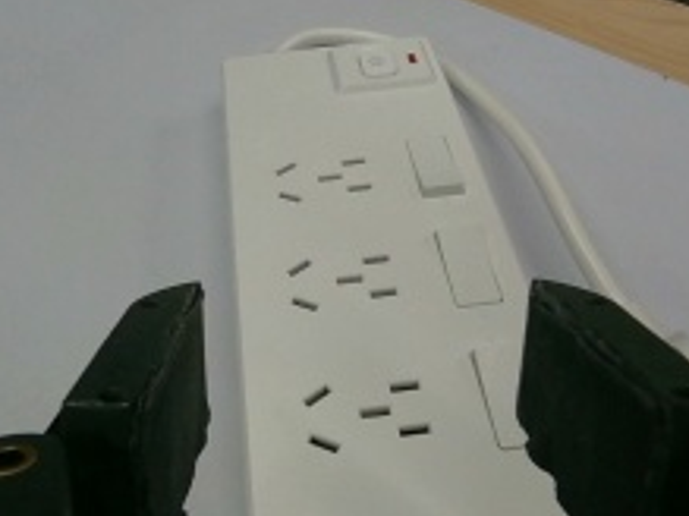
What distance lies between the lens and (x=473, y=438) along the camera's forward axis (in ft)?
0.566

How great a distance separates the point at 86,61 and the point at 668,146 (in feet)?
0.853

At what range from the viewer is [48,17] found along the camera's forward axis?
34.8 centimetres

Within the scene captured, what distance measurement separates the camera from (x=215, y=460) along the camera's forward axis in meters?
0.195

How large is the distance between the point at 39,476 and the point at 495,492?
0.125m

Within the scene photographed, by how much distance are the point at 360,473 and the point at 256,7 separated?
0.261 meters

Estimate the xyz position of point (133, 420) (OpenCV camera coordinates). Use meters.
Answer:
(-0.022, 0.017, 0.068)

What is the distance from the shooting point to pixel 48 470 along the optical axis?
0.207ft

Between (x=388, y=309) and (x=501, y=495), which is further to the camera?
(x=388, y=309)

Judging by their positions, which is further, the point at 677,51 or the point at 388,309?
the point at 677,51

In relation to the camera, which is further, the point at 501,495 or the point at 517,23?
the point at 517,23

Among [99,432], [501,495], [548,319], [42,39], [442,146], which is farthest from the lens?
[42,39]

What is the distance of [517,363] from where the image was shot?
0.186m

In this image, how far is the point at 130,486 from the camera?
0.224ft

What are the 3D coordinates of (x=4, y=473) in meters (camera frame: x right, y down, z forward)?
(-0.033, 0.021, 0.063)

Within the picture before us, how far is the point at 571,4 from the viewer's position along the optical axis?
38.7 centimetres

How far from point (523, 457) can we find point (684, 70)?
25.8cm

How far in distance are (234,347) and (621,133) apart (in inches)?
7.11

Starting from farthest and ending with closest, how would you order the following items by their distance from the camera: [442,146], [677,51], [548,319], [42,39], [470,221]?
[677,51] > [42,39] > [442,146] > [470,221] > [548,319]

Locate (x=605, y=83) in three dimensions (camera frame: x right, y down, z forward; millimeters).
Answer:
(113, -76, 307)

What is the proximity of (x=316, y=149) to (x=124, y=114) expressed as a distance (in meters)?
0.104

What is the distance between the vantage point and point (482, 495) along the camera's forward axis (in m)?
0.163

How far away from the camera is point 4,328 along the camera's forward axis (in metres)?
0.225
